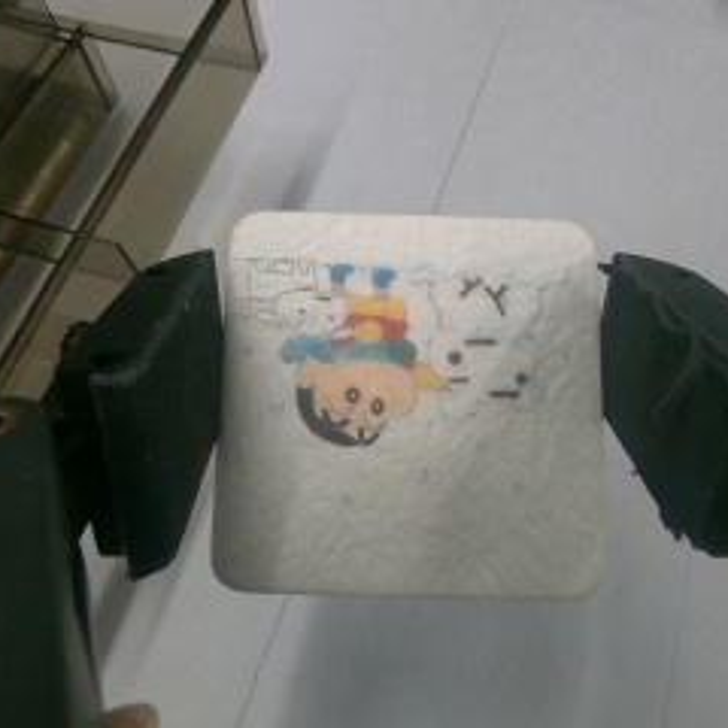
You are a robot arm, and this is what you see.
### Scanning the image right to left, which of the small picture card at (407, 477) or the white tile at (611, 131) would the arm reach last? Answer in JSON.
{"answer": "the small picture card"}

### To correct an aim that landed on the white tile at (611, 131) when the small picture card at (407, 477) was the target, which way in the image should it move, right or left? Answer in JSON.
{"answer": "left"}

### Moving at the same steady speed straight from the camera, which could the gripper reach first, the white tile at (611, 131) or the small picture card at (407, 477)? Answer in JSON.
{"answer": "the small picture card"}

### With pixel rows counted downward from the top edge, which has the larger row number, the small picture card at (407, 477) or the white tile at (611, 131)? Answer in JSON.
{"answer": "the small picture card"}

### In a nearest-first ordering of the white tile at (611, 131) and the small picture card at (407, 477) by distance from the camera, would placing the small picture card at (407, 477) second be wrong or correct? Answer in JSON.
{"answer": "wrong"}

